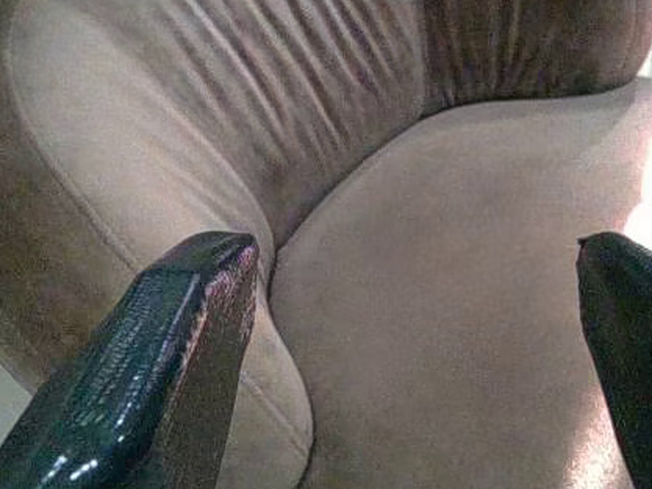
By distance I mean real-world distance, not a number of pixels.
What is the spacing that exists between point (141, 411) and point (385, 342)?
1.743ft

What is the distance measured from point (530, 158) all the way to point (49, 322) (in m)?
0.533

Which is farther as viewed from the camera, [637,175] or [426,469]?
[637,175]

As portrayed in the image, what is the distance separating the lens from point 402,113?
82.2 centimetres

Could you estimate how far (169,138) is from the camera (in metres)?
0.548

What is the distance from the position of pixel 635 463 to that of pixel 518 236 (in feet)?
1.838

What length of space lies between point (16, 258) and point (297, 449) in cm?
24.0

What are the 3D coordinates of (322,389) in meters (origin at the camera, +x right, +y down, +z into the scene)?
(-0.002, 0.128, 0.578)

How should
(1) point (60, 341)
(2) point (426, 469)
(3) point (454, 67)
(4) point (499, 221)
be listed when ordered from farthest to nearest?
(3) point (454, 67)
(4) point (499, 221)
(2) point (426, 469)
(1) point (60, 341)

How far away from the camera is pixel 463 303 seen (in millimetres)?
584

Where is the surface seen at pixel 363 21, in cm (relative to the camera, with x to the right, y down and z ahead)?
(4.4, -26.5, 74.0)

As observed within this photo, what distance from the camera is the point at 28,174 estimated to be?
0.417 meters

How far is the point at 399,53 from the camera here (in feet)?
2.557

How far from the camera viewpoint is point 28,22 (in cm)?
50.3

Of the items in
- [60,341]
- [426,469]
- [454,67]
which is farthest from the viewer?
[454,67]

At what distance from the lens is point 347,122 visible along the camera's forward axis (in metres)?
0.756

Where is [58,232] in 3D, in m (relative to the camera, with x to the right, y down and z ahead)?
(-0.164, -0.008, 0.404)

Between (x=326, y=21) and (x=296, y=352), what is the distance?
36.8 centimetres

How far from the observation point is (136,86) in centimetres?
54.5

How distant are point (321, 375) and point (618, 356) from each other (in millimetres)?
512

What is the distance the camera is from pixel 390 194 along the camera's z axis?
0.735m

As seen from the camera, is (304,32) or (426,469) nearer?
(426,469)

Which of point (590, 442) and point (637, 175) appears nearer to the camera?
point (590, 442)
